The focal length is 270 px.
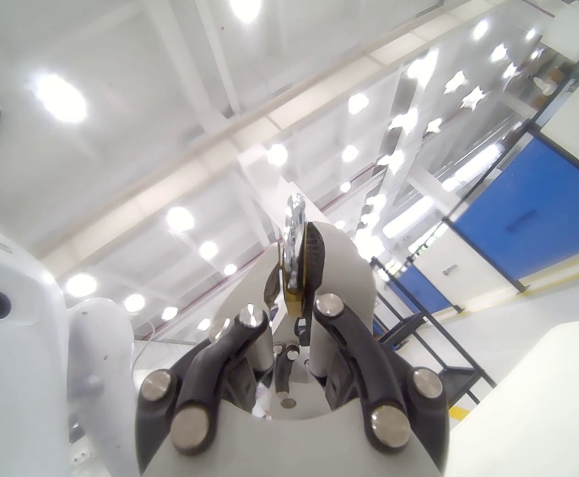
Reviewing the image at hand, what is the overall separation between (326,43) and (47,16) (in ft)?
9.816

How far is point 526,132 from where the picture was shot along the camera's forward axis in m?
1.814

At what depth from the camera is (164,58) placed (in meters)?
2.694

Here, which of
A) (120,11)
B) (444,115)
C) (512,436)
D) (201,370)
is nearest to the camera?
(201,370)

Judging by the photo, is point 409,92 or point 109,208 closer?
point 109,208

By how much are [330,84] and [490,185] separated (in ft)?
7.705

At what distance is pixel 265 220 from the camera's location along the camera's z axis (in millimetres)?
5288

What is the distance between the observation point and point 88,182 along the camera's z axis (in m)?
3.116

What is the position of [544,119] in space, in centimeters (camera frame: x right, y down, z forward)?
(176.3, -83.3, 167.8)

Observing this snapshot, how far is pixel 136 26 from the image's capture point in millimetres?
2371

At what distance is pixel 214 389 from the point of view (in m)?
0.069

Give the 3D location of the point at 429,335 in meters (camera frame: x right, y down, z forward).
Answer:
(1.856, 1.283, 3.386)

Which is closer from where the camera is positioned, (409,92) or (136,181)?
(136,181)

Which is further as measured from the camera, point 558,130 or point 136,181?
point 136,181

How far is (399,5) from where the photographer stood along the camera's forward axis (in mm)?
3633

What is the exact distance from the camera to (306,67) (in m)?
3.618

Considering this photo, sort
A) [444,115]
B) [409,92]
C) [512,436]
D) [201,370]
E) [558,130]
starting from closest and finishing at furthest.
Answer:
1. [201,370]
2. [512,436]
3. [558,130]
4. [409,92]
5. [444,115]

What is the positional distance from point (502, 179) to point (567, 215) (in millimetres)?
551

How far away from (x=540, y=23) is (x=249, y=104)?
19.771 ft

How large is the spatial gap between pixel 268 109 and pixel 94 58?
6.035 feet

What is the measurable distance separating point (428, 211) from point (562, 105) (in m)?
5.131

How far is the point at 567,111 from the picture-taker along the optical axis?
154.1cm

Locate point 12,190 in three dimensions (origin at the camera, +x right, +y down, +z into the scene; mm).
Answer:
(-2864, -505, 2643)
